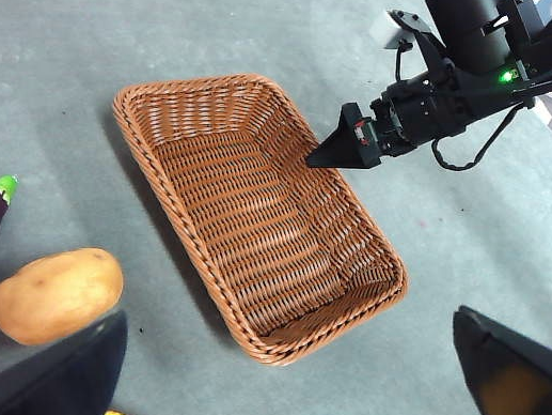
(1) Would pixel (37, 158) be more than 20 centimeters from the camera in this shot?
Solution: Yes
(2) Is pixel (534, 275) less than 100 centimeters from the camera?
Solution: Yes
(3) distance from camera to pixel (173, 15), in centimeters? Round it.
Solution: Approximately 65 centimeters
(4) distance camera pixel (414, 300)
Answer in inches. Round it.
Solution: Approximately 21 inches
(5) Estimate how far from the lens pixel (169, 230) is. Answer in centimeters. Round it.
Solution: Approximately 47 centimeters
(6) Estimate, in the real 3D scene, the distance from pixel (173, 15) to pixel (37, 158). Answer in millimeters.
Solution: Approximately 295 millimeters
